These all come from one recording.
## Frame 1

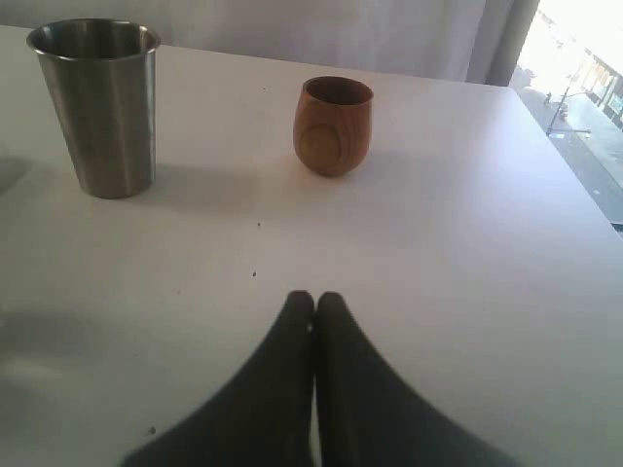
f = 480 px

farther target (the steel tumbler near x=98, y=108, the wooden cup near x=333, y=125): the wooden cup
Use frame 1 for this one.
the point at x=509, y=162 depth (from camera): 53.7cm
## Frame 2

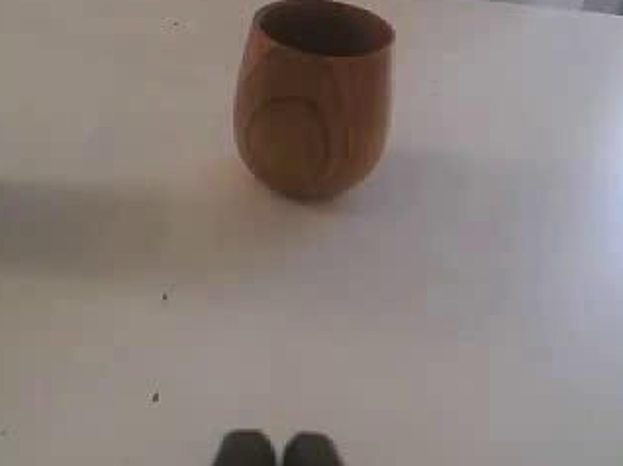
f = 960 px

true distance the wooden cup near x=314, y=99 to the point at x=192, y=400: 14.7cm
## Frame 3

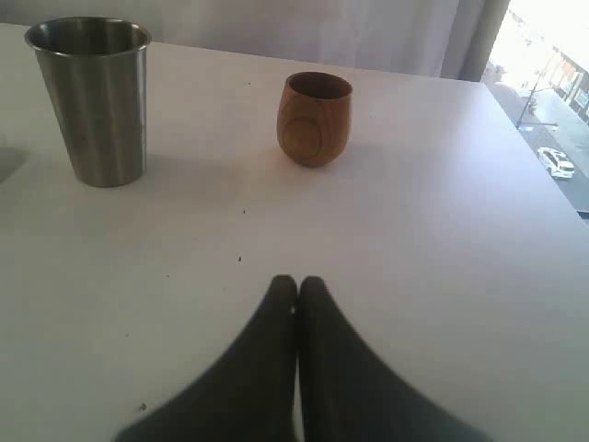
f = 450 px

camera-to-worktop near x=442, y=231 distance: 40.5cm
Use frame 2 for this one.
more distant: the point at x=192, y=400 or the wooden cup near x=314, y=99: the wooden cup near x=314, y=99
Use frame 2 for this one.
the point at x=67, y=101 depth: 52.4cm
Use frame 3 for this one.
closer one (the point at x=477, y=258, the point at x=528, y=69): the point at x=477, y=258
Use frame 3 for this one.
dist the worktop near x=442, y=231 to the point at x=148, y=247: 25.0cm
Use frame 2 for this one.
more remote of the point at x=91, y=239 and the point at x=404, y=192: the point at x=404, y=192
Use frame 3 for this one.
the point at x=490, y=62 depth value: 85.5cm
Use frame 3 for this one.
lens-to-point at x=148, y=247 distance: 34.6cm
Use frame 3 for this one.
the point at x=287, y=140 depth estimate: 44.4cm
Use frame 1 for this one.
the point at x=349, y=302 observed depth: 33.5cm
